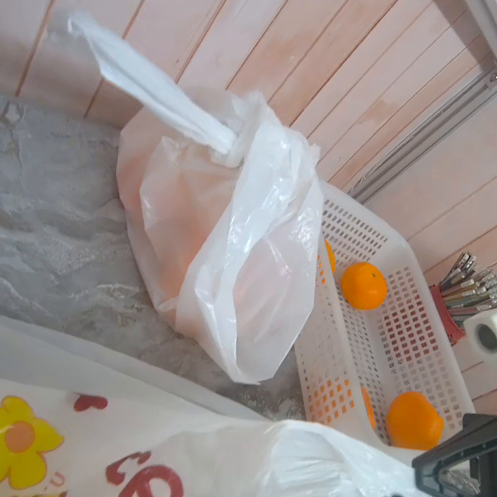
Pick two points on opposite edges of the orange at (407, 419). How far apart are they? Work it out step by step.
Real span ≈ 7.0 cm
Opposite edges: (387, 417), (443, 424)
Apparent span = √((443 − 387)² + (424 − 417)²) = 56 px
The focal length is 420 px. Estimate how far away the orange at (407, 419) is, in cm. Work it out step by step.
Distance from the camera = focal length × real span ÷ apparent span = 420 × 7.0 ÷ 56 = 52.5 cm
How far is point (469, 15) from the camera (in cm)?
60.3
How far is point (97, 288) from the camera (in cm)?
36.6
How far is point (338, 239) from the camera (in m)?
0.633
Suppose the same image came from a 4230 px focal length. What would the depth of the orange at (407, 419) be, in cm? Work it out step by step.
Distance from the camera = focal length × real span ÷ apparent span = 4230 × 7.0 ÷ 56 = 528.8 cm
